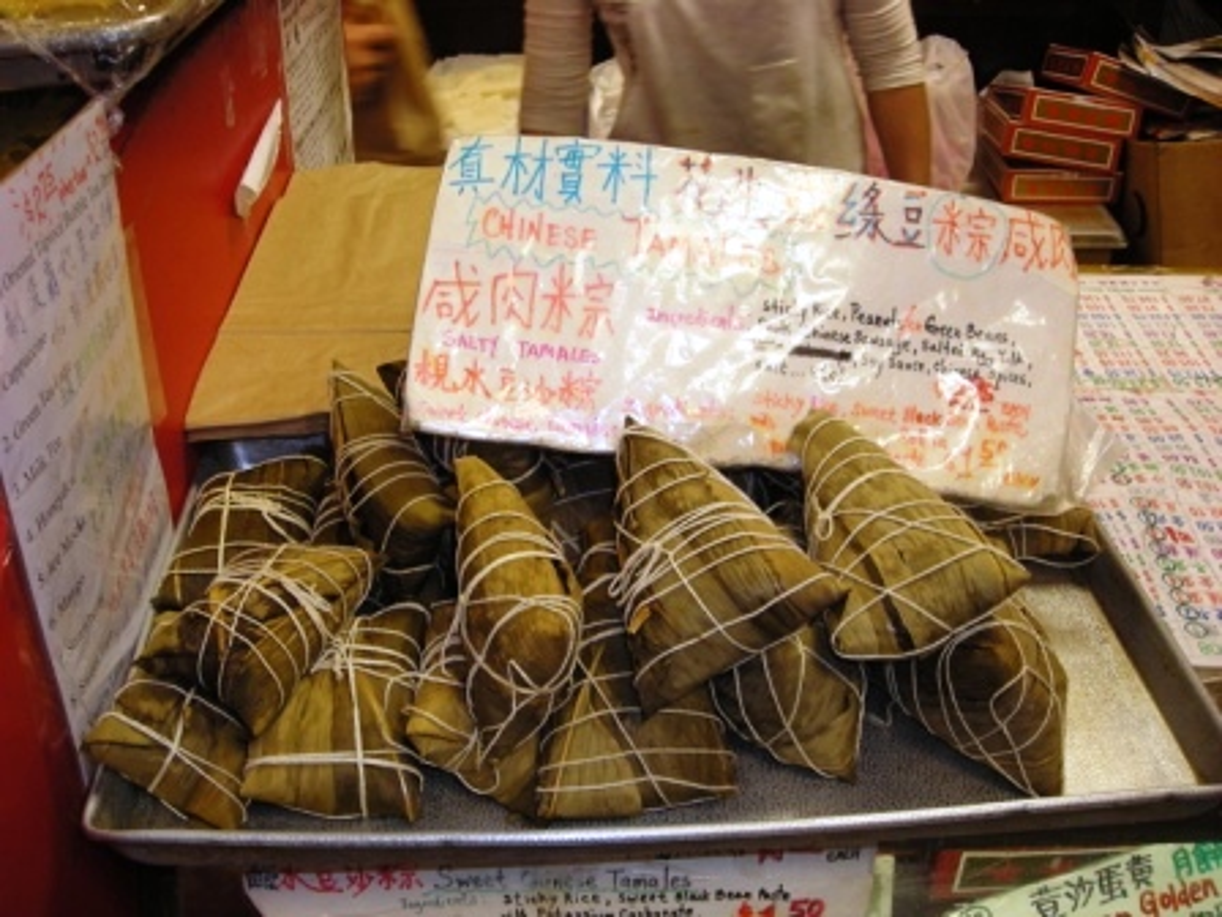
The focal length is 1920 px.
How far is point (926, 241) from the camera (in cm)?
96.3
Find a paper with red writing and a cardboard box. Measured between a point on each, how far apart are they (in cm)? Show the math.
Paper with red writing: pixel (740, 312), depth ≈ 95.1 cm
Cardboard box: pixel (1067, 110), depth ≈ 206.6 cm
Difference in the image plane ≈ 52.3 cm
Depth difference = 206.6 - 95.1 = 111.5 cm
Straight-line distance = sqrt(difference in the image plane^2 + depth difference^2) = sqrt(52.3^2 + 111.5^2) = 123.2 cm
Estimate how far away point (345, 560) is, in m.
0.890
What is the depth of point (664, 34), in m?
1.302
